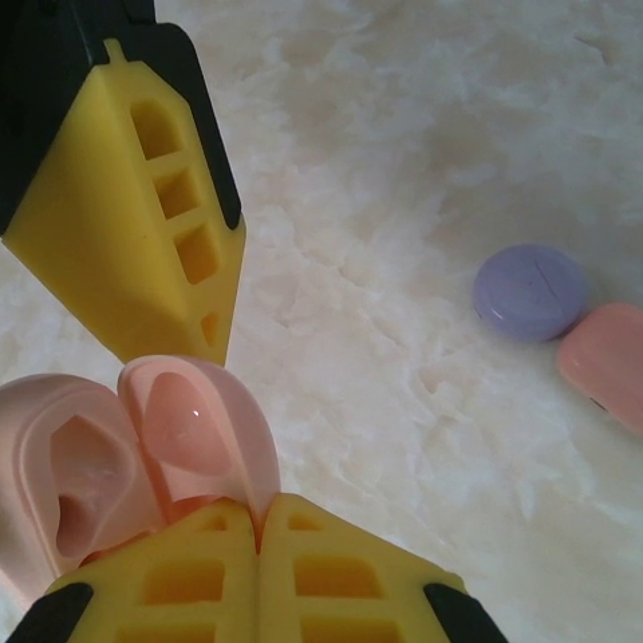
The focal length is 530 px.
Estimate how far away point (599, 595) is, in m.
0.219
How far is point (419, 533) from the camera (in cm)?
24.7
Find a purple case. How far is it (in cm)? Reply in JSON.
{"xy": [532, 292], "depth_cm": 24.8}
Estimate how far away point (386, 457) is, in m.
0.263
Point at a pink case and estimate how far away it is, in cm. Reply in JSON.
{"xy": [626, 370], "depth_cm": 22.5}
